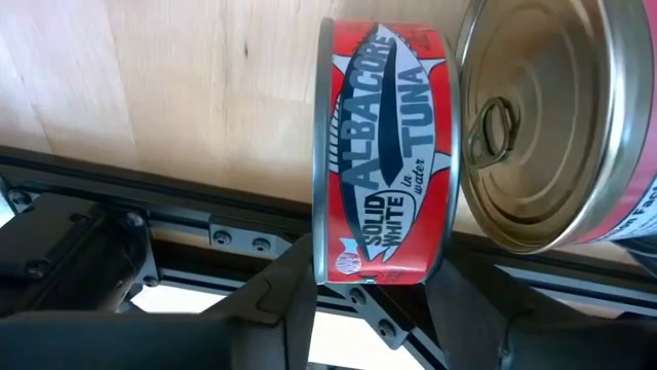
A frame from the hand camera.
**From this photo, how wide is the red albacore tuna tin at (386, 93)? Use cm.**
3.3 centimeters

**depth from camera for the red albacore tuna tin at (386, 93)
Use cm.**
7.4 centimeters

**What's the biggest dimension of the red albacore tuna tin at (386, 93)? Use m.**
0.066 meters

